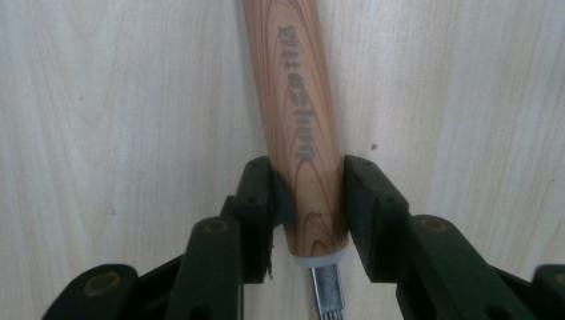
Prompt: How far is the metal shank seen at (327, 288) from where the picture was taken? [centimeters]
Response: 9.3

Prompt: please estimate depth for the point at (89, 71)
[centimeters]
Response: 10.9

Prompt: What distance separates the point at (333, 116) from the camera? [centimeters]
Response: 9.1

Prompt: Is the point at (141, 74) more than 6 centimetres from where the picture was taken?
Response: Yep

